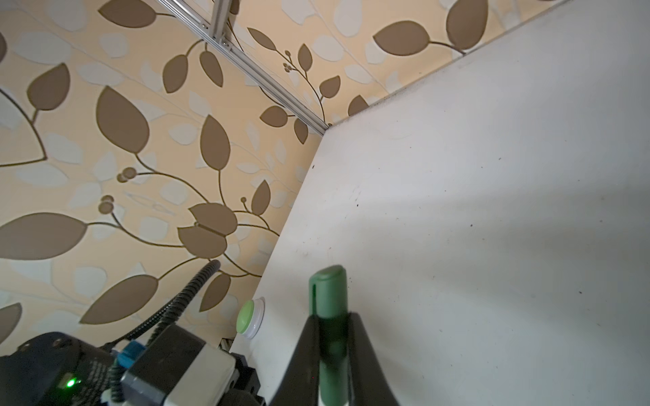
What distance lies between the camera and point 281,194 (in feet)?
2.614

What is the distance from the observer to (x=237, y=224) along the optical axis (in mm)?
714

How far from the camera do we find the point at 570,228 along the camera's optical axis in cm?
20.4

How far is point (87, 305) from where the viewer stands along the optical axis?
1.725 feet

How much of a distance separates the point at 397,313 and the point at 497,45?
0.426m

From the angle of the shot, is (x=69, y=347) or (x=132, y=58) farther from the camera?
(x=132, y=58)

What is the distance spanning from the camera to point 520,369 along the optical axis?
0.618ft

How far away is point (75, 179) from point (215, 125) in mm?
333

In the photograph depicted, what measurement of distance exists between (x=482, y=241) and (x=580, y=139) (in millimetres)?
132

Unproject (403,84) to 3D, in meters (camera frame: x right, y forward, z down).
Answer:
(0.175, 0.568, -0.264)

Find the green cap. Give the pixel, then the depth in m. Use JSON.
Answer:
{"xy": [328, 292], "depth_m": 0.087}

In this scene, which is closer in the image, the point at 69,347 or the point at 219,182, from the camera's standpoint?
the point at 69,347

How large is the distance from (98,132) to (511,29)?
88.8 centimetres

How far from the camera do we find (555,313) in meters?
0.187

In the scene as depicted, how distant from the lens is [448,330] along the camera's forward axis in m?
0.241

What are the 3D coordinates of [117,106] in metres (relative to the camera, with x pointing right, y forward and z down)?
(-0.536, 0.564, -0.212)

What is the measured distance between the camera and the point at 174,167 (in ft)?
2.051
